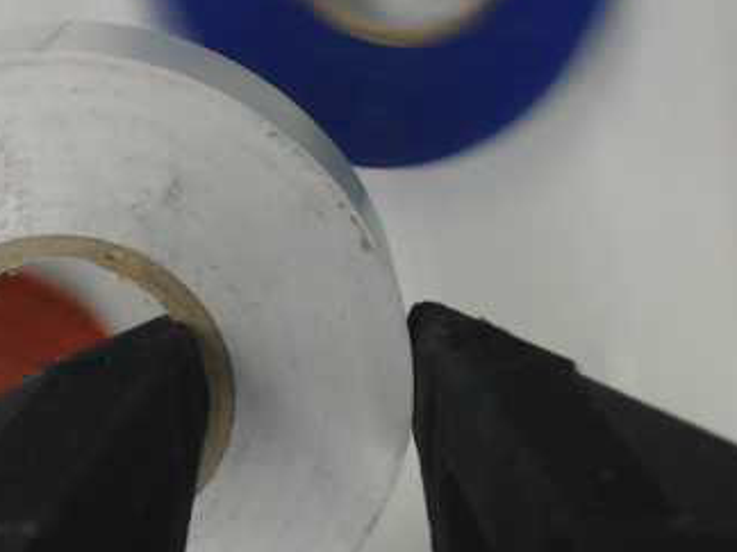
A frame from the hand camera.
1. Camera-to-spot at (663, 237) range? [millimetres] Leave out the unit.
257
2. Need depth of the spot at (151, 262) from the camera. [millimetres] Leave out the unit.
133
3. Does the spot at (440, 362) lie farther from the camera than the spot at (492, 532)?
Yes.
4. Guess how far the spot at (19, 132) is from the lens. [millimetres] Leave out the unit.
128
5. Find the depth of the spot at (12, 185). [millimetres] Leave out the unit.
130
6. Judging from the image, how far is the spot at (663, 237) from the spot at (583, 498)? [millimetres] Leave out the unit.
170
